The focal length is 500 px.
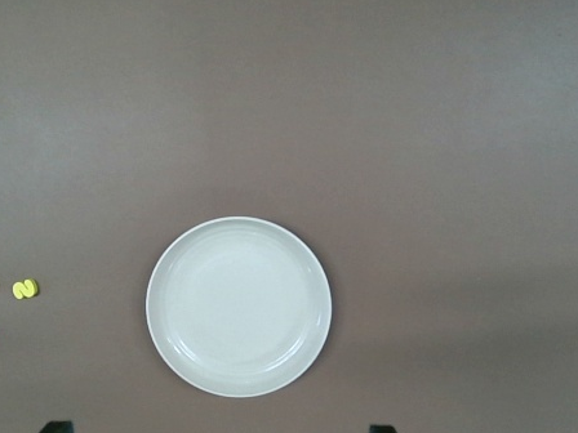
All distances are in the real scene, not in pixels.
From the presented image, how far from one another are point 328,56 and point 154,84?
0.186 m

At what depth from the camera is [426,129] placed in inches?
21.49

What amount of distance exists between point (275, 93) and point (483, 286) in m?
0.308

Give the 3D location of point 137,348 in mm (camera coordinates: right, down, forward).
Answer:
(-173, 150, 549)

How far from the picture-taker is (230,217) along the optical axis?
521 millimetres

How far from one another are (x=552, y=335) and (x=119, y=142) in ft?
1.714

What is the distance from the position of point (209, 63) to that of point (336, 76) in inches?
5.27

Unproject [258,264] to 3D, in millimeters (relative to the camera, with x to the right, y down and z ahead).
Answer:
(-34, 53, 542)

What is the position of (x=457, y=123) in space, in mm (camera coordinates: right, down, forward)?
(177, -98, 546)

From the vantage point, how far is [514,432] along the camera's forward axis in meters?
0.565

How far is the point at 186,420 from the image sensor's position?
55.5cm

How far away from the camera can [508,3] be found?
542mm

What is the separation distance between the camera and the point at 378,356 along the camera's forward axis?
556 millimetres

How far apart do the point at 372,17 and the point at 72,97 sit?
32.7 cm

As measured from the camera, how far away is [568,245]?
55.7 cm

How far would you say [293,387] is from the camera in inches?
21.87

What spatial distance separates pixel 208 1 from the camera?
1.746 feet

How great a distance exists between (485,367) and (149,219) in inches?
16.15
